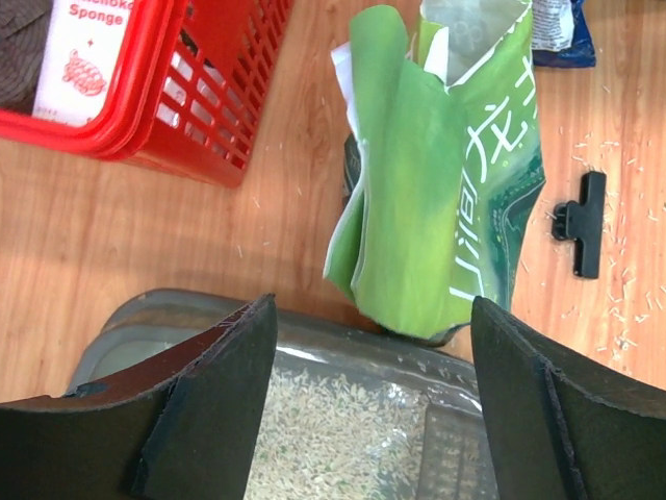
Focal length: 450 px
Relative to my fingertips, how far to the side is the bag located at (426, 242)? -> right 2.4 centimeters
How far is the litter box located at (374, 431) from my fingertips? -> about 30.3 centimeters
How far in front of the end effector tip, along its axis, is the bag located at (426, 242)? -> about 5.5 centimeters
